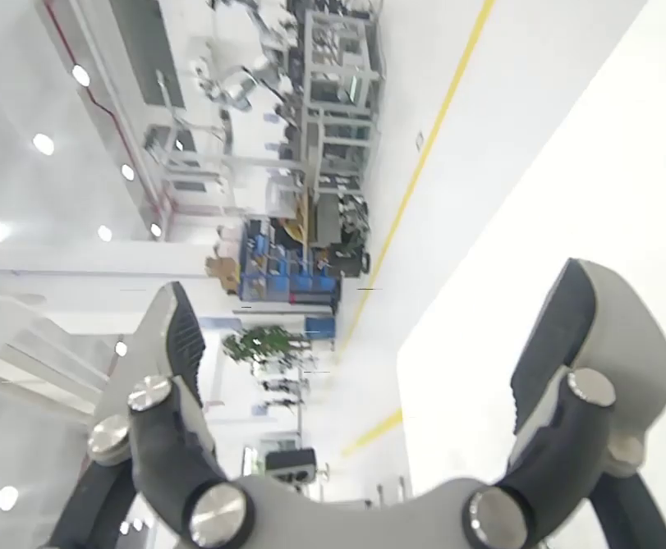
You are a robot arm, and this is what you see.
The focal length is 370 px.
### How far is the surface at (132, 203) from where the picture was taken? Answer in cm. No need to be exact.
Roughly 694 cm.

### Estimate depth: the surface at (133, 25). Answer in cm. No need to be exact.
Roughly 557 cm.

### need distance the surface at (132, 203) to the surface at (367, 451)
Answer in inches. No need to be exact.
Roughly 235 in.

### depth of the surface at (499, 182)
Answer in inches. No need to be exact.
Roughly 63 in.

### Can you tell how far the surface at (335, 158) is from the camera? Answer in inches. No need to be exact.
Roughly 167 in.

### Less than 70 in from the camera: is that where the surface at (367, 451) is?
No.

